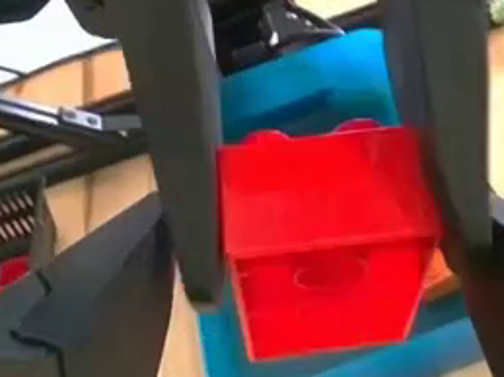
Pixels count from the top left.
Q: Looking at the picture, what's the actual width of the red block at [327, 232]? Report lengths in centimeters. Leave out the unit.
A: 3.4
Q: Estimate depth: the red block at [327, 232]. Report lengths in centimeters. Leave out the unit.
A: 9.8
